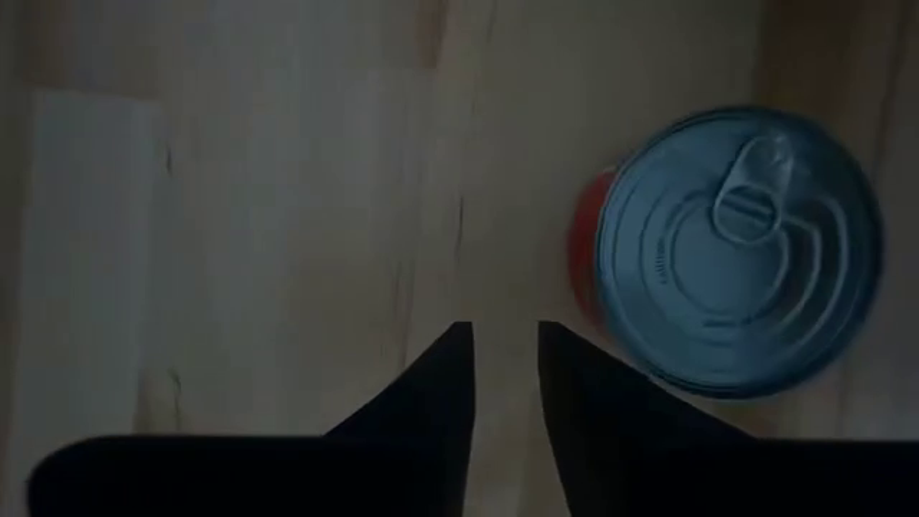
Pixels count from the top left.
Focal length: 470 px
| up/down move to align with the red-labelled tin located at (733, 246) (tool frame) | up 1.2 cm |
| the red-labelled tin located at (733, 246) camera range | 13.7 cm |
| the red-labelled tin located at (733, 246) horizontal side vs hand | right |
